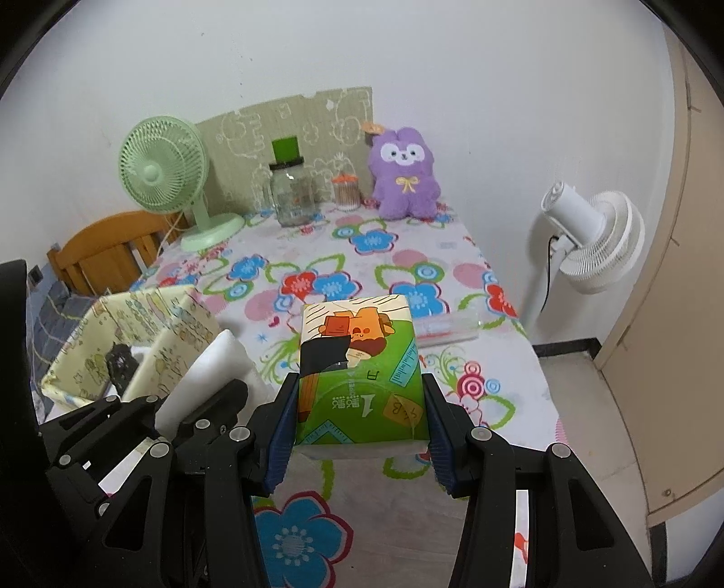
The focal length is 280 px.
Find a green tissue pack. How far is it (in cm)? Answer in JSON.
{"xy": [357, 375], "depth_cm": 10.6}
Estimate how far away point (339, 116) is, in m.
0.522
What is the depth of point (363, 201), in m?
0.636
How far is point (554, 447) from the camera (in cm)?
6.3
